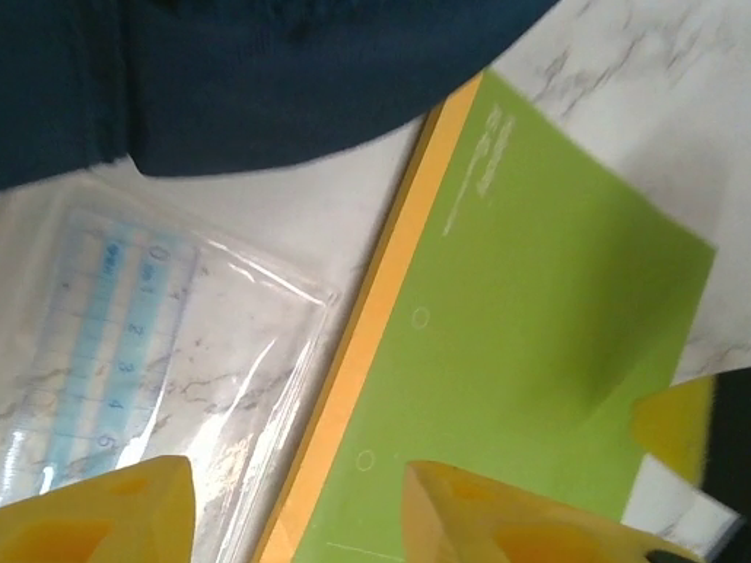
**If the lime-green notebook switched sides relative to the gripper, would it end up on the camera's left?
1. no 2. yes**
2.

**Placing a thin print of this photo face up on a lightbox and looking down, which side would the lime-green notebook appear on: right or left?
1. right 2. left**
1.

